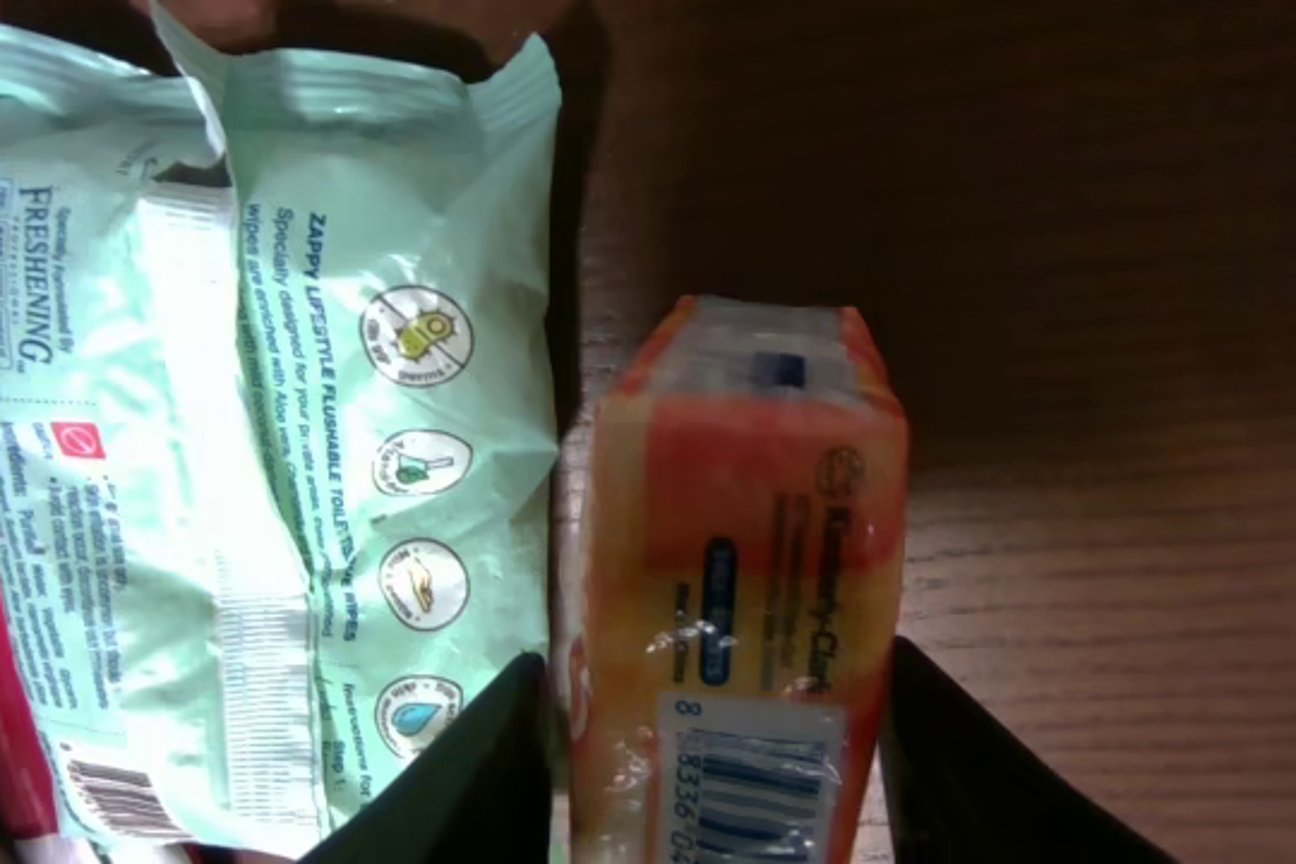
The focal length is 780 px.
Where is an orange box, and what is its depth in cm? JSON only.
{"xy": [733, 591], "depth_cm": 6.2}
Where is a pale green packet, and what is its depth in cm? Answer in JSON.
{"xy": [392, 157], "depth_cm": 8.8}
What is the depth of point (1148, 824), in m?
0.129
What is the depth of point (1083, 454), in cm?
11.0
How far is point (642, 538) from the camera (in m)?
0.062
